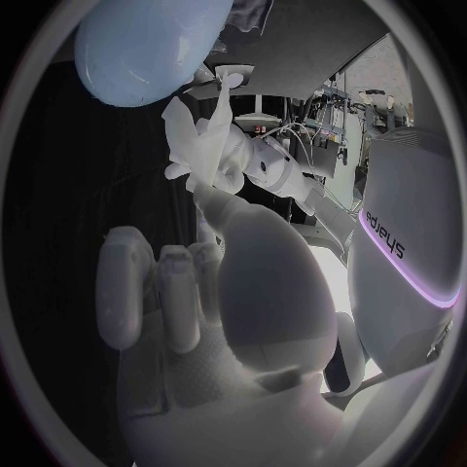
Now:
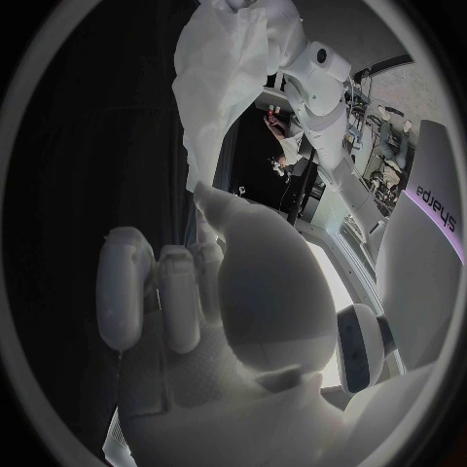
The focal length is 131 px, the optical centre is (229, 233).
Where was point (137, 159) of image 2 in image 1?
[143, 216]
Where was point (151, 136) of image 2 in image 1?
[151, 194]
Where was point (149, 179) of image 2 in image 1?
[156, 230]
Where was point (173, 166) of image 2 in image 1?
[175, 212]
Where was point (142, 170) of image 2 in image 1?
[149, 224]
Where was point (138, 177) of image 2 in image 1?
[146, 231]
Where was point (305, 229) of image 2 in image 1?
[310, 233]
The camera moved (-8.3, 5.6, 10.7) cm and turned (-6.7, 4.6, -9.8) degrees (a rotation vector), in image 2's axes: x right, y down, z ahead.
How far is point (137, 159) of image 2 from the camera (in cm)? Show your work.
In image 1: (143, 216)
Lens distortion: too large to triangulate
Depth by eye ≈ 55.3 cm
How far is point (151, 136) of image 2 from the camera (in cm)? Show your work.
In image 1: (151, 194)
Lens distortion: too large to triangulate
Depth by eye ≈ 58.8 cm
